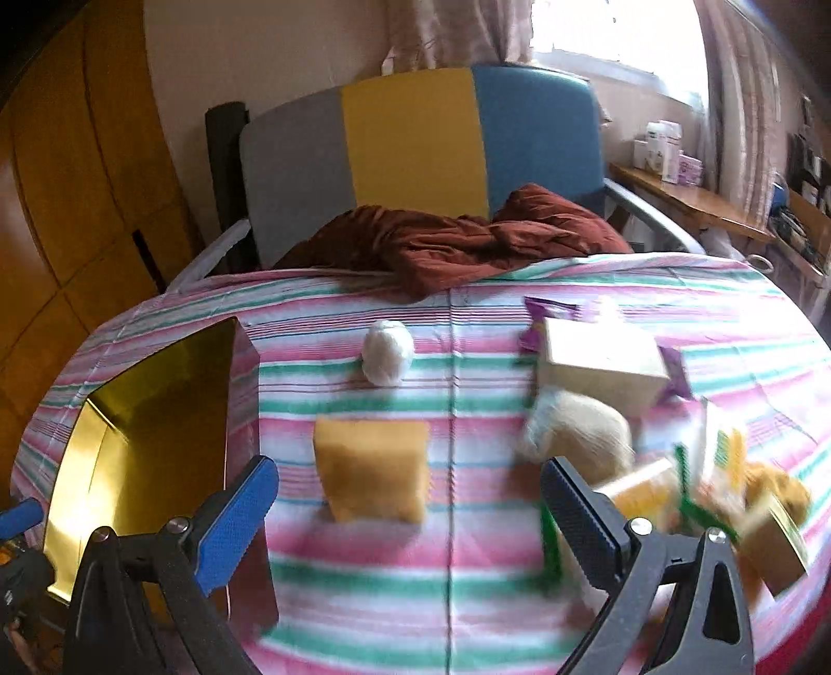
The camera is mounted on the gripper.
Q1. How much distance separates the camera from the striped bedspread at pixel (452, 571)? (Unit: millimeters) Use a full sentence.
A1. The range from the camera to the striped bedspread is 154 millimeters.

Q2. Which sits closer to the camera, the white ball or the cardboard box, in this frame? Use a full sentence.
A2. Of the white ball and the cardboard box, the camera is closer to the cardboard box.

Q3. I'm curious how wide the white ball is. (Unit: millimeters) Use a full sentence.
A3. The true width of the white ball is 44 millimeters.

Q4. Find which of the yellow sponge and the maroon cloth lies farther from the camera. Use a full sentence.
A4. Out of the yellow sponge and the maroon cloth, the one further from the camera is the maroon cloth.

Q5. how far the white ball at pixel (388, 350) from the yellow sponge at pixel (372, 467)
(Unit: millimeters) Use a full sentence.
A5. The distance of the white ball from the yellow sponge is about 118 millimeters.

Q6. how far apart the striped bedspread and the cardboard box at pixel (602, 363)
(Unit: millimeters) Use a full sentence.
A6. The real-world distance between the striped bedspread and the cardboard box is approximately 166 millimeters.

